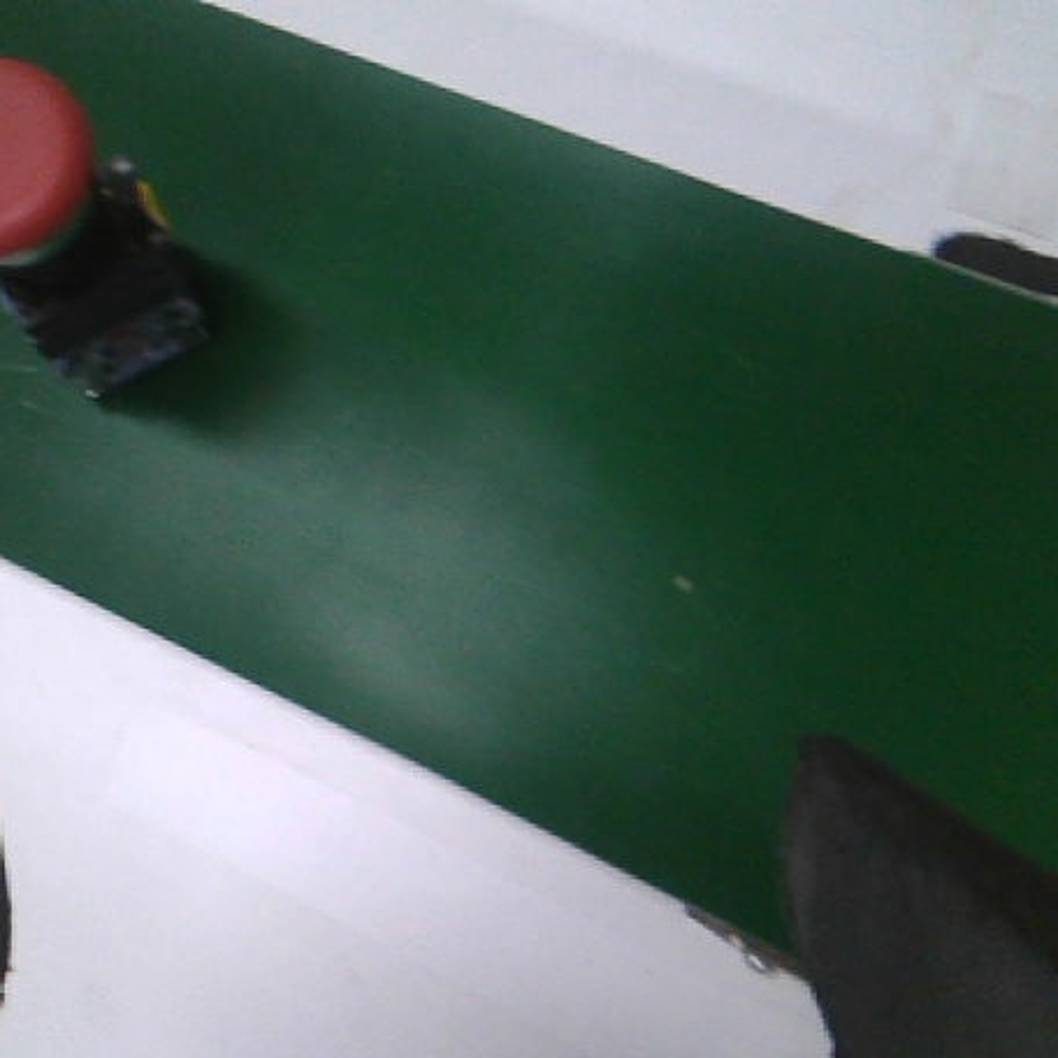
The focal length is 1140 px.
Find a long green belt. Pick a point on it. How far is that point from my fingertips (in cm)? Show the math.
Where the fingertips would meet: pixel (411, 843), depth: about 11.7 cm
Long green belt: pixel (578, 469), depth: about 25.4 cm
Ahead = object depth - fingertip depth = 25.4 - 11.7 = 13.7 cm
Right of the fingertips: about 4.1 cm
Down from the fingertips: about -4.5 cm
Total distance = sqrt(ahead^2 + right^2 + down^2) = sqrt(13.7^2 + 4.1^2 + (-4.5)^2) = 15.0 cm
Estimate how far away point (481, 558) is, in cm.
25.2
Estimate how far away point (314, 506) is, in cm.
25.9
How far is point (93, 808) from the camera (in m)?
0.321
